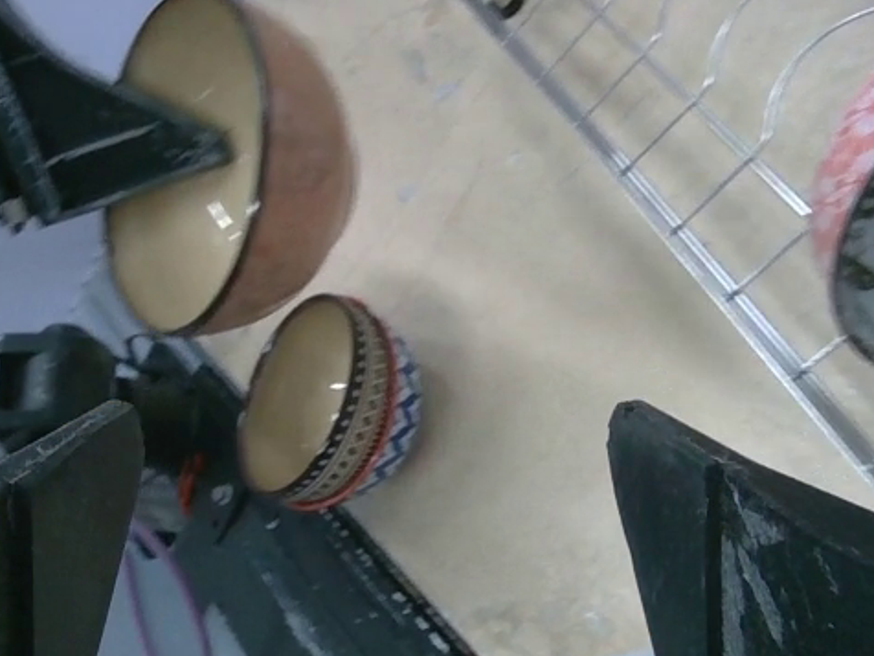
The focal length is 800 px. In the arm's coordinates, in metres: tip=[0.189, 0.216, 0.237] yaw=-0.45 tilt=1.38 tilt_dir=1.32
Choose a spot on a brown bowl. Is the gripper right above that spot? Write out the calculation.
Brown bowl: at (246, 232)
Where the gripper would land: (822, 535)
Error right in the picture ≈ -0.093 m
Error up in the picture ≈ 0.089 m
Picture right, in the arm's axes = (cos(yaw), sin(yaw)) = (cos(-0.45), sin(-0.45)) = (0.900, -0.435)
Picture up, in the arm's axes = (-sin(yaw), cos(yaw)) = (0.435, 0.900)
Move = error right × picture right + error up × picture up = -0.093 × (0.900, -0.435) + 0.089 × (0.435, 0.900) = (-0.045, 0.121) m
Goal = tip + move = (0.189, 0.216) + (-0.045, 0.121) = (0.144, 0.337) m
Distance to move = √((-0.045)² + 0.121²) = 0.129 m
Lined up (within 0.02 m)? 0.129 ≥ 0.02, so no
